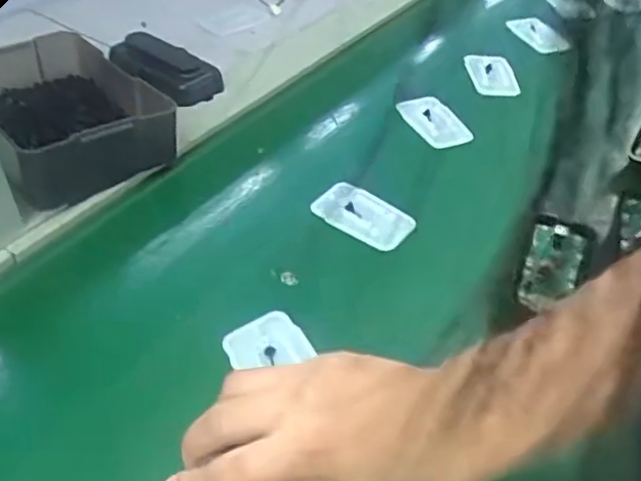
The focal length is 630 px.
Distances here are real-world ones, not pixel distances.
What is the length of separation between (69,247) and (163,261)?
60mm

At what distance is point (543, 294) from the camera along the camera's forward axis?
38.2 centimetres

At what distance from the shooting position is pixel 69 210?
1.377 ft

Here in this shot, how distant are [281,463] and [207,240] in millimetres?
207

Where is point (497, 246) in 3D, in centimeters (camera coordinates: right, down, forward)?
(13.0, 0.5, 46.1)

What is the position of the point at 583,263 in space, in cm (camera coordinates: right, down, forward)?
(16.4, 1.4, 39.1)

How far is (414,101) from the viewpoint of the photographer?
1.793ft

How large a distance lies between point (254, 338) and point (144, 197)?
143 mm

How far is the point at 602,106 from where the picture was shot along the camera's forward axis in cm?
76.0

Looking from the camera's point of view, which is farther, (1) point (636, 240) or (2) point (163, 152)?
(2) point (163, 152)

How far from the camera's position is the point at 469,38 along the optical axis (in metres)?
0.68

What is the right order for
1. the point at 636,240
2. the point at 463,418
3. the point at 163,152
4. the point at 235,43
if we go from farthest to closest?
the point at 235,43, the point at 163,152, the point at 636,240, the point at 463,418

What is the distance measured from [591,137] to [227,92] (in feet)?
1.53

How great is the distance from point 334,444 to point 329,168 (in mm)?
265

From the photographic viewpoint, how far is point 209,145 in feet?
1.59

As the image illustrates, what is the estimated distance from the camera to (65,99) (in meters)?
0.49

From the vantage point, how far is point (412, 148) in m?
0.51

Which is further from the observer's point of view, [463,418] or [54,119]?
[54,119]

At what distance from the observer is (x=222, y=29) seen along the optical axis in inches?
23.53

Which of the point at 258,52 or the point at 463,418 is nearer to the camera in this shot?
the point at 463,418

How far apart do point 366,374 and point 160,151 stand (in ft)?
0.84

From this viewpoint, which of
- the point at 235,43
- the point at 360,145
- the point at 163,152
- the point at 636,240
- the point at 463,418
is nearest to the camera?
the point at 463,418

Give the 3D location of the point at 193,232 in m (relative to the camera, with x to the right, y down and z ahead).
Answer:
(-0.086, -0.006, 0.422)
